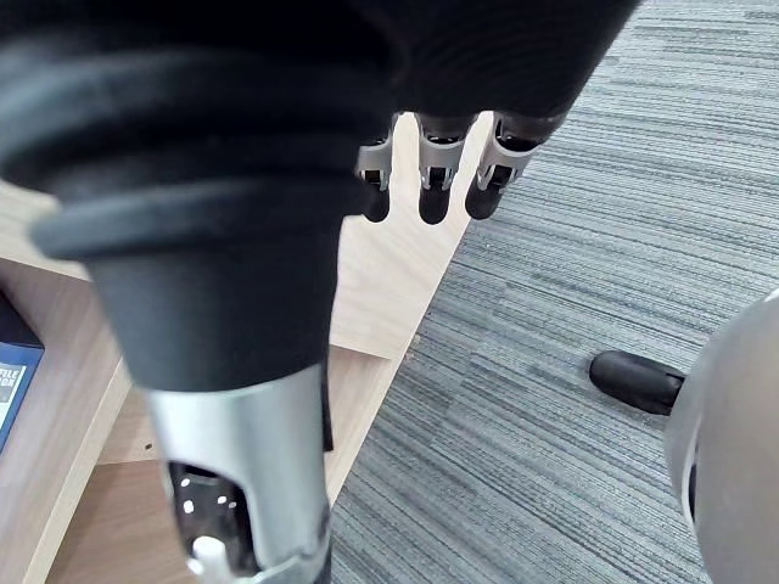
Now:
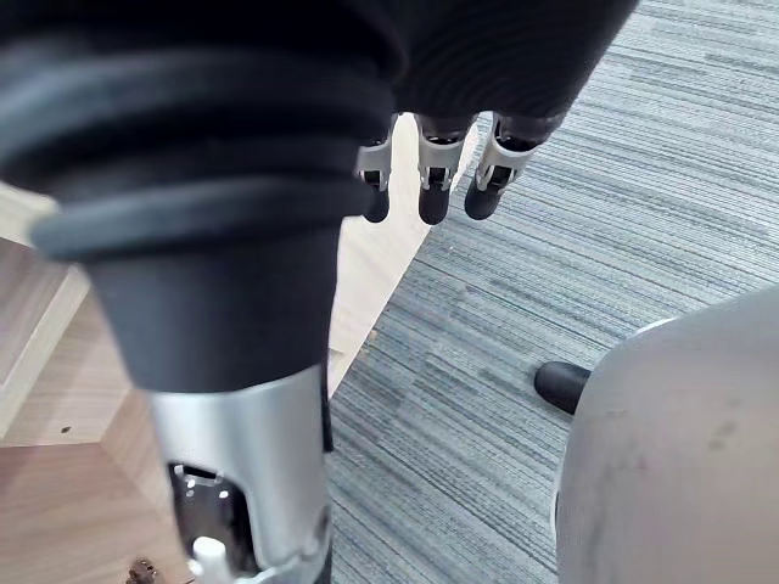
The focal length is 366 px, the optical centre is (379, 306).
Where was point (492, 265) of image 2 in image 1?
[532, 259]
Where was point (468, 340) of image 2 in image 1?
[513, 337]
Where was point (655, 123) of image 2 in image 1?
[696, 92]
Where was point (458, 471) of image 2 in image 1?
[513, 471]
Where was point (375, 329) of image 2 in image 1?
[418, 333]
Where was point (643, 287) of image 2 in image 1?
[699, 266]
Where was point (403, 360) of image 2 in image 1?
[448, 362]
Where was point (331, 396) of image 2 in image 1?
[381, 400]
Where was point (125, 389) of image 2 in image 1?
hidden
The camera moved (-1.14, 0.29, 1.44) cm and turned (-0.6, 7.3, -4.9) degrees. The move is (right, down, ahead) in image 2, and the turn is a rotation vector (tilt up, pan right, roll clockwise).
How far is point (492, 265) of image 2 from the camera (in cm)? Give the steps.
Same point in image 1: (532, 259)
Lens distortion: small
Without the rotation = (532, 259) rotated by (0.6, -7.3, 4.9) degrees = (483, 268)
Parallax in x = 483 - 492 = -9 px, too small to triangulate
Depth by eye ≈ 63.5 cm
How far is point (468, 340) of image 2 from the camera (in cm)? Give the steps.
Same point in image 1: (513, 337)
Lens distortion: small
Without the rotation = (513, 337) rotated by (0.6, -7.3, 4.9) degrees = (459, 341)
Parallax in x = 459 - 468 = -9 px, too small to triangulate
Depth by eye ≈ 61.6 cm
